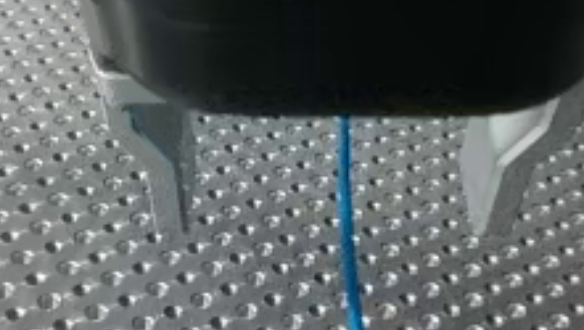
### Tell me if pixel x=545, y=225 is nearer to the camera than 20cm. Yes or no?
No.

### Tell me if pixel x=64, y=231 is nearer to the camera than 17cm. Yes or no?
No.

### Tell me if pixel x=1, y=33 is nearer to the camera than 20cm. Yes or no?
No.

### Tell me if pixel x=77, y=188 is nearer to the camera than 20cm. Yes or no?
No.

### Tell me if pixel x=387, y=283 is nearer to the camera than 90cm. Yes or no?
Yes.

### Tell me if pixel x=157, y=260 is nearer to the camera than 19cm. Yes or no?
No.

